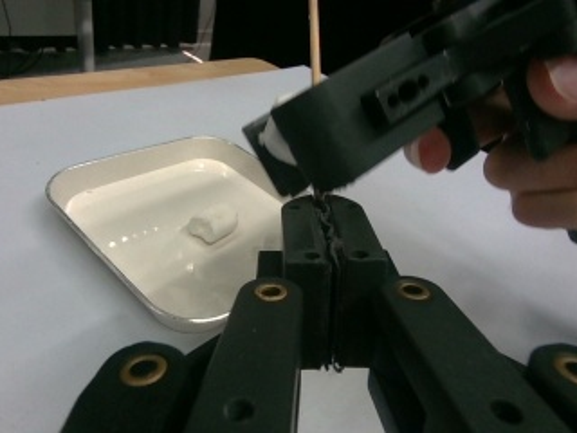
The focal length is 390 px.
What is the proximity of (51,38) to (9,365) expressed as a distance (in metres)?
2.15

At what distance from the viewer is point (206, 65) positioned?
0.56 meters

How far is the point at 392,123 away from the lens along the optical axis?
9.1cm

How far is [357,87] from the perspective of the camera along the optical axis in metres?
0.09

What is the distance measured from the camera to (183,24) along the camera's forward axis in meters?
2.38

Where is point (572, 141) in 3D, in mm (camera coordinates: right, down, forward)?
(98, -26, 135)

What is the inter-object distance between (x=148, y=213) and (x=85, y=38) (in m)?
1.65

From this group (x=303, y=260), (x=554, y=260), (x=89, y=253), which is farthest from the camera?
(x=554, y=260)

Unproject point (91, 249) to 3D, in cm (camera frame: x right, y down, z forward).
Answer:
(-11.5, 1.9, 22.5)

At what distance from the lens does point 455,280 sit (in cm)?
28.7

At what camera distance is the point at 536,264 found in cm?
33.2

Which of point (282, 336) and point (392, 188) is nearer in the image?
point (282, 336)

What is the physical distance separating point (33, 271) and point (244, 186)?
156mm

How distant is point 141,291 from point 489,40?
17.2 centimetres

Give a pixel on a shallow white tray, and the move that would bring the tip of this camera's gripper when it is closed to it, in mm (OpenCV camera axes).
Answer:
(78,204), offset (-143, -15, 135)

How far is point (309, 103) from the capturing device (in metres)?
0.09

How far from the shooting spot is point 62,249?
219 mm

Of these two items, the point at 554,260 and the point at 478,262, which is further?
the point at 554,260
